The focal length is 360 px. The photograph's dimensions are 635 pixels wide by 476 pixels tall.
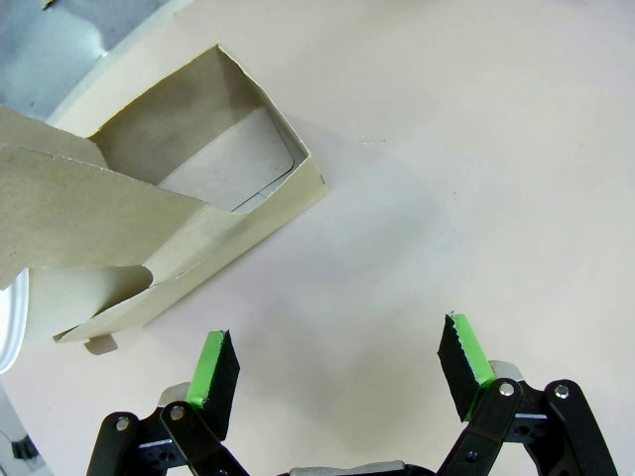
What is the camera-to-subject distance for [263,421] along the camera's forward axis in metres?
0.24

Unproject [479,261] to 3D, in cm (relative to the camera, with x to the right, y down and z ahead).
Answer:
(10.9, 1.2, 22.4)

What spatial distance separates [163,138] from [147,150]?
1.4cm

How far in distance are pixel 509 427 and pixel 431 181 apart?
0.18 m

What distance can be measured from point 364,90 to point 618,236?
0.23 m

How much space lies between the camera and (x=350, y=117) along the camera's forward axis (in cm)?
24.2

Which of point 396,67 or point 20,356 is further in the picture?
point 20,356

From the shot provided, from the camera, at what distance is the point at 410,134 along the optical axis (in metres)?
0.24

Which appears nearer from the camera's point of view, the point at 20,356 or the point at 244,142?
the point at 244,142

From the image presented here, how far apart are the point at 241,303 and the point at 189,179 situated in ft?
0.33

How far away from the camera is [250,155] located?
0.25m

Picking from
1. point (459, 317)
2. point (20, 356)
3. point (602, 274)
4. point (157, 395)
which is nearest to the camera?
point (459, 317)

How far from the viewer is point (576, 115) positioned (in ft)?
0.71

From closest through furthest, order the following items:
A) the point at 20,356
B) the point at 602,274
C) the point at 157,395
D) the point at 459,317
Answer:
1. the point at 459,317
2. the point at 602,274
3. the point at 157,395
4. the point at 20,356

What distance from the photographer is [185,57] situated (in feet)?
0.87

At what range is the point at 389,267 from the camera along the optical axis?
0.23m

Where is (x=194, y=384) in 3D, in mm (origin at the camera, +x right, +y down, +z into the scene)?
(-37, 43, 100)

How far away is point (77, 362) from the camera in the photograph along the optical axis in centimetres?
26.4

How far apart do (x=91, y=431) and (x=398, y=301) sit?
302 mm

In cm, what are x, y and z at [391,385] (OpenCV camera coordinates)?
(5.0, 9.6, 22.7)

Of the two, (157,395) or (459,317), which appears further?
(157,395)

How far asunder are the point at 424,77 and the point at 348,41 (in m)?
0.07

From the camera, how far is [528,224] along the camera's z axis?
0.722 ft
